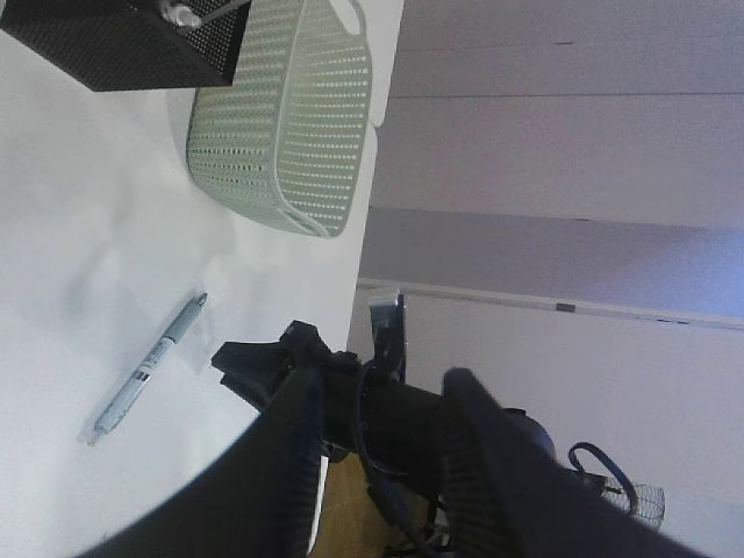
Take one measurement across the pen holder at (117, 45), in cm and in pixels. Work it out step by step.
True size ~ 12.3 cm
Edges: (24, 45), (240, 45)
Size in the image = 240 - 24 = 216 px
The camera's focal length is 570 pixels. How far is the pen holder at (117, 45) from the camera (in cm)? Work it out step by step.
Depth = focal length * true size / size in the image = 570 * 12.3 / 216 = 32.5 cm
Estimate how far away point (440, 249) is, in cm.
170.4
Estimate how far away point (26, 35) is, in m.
0.327
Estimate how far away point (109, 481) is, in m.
0.422
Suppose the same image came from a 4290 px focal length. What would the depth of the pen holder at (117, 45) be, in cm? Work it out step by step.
Depth = focal length * true size / size in the image = 4290 * 12.3 / 216 = 244.3 cm
